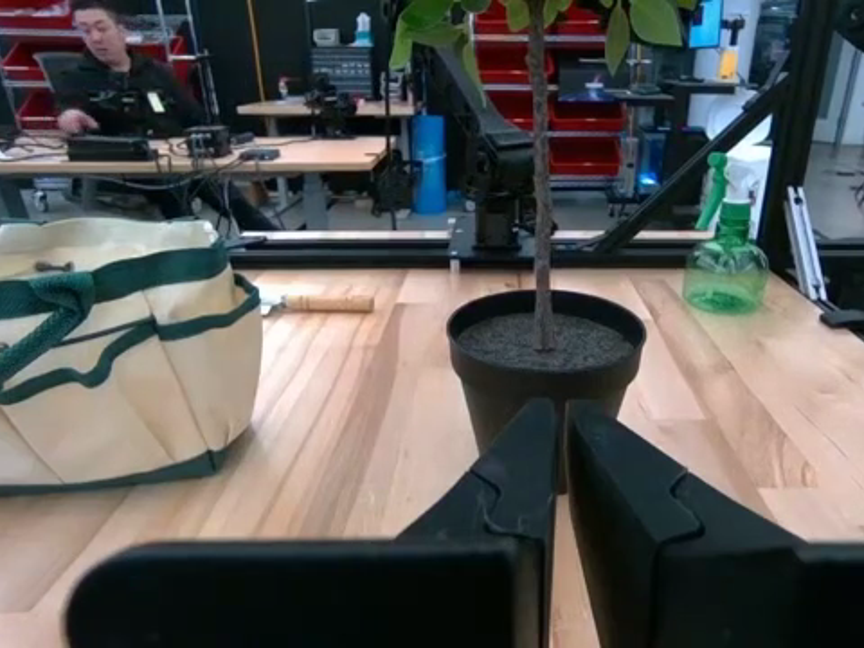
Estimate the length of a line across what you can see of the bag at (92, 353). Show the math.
Physical span ≈ 16.9 cm
Edge pixels: (83, 220), (101, 486)
Span in the image = √((101 − 83)² + (486 − 220)²) = 267 px
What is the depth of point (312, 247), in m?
0.794
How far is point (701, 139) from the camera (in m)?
3.880
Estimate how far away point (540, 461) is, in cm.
7.8
